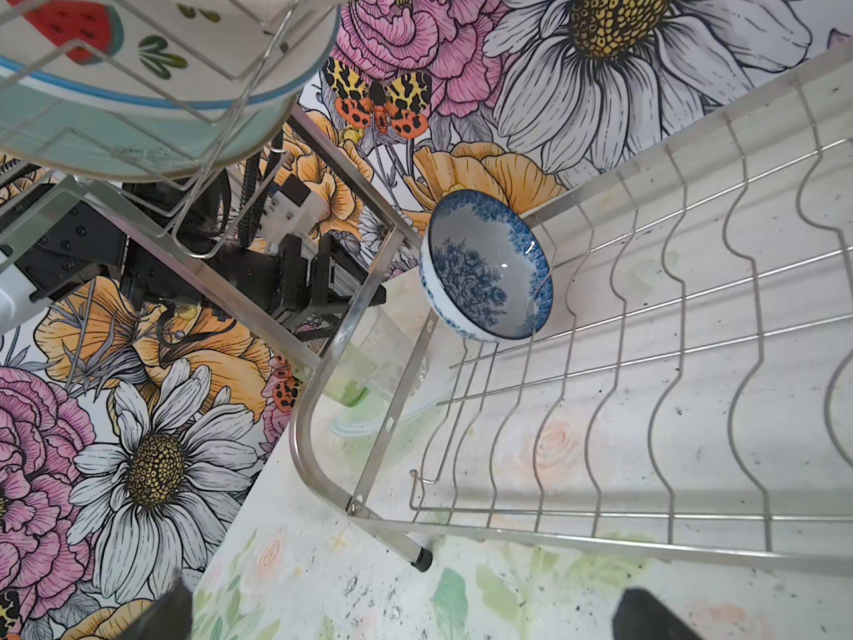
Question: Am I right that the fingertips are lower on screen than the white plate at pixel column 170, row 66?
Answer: Yes.

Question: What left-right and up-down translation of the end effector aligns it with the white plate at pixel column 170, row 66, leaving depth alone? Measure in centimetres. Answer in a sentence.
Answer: That's 9.2 cm left and 10.6 cm up.

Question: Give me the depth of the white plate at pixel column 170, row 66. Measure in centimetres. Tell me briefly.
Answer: Roughly 18.2 cm from the viewpoint.

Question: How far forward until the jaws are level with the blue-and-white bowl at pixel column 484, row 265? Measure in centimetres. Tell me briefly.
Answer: Roughly 31.7 cm ahead of the tips.

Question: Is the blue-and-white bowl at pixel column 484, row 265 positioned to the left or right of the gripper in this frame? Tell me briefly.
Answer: Looks like right.

